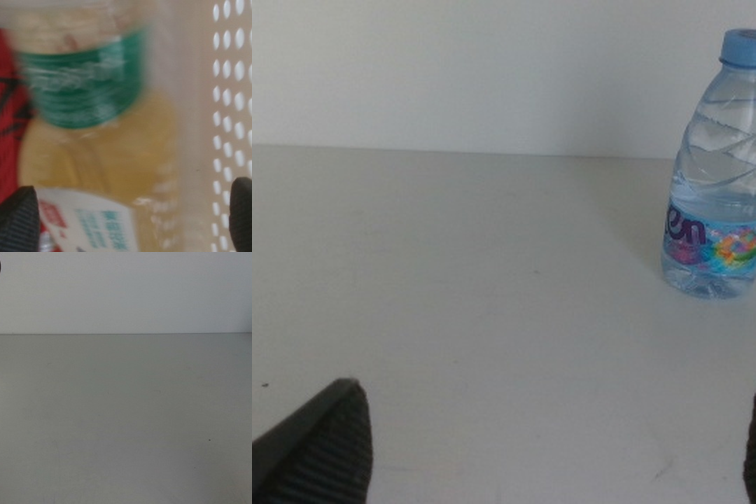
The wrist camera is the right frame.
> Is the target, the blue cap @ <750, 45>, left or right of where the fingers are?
right
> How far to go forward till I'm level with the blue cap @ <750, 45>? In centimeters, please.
26.2
